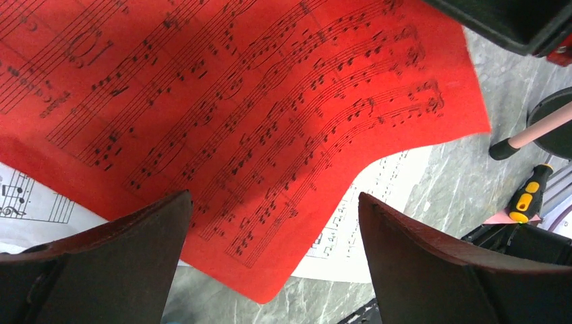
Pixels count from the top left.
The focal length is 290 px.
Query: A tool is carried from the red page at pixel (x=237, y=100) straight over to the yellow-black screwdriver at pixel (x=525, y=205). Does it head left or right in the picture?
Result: right
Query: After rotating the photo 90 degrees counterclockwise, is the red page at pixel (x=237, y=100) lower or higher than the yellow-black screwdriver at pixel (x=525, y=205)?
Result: lower
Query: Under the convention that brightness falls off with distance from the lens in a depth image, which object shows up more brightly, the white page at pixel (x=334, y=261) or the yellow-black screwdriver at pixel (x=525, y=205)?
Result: the white page
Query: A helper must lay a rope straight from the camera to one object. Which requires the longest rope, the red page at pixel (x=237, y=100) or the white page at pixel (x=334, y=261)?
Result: the white page
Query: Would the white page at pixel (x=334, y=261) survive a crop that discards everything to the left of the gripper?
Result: yes
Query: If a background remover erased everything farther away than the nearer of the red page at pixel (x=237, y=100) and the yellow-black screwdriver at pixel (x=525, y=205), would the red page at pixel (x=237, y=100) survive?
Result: yes
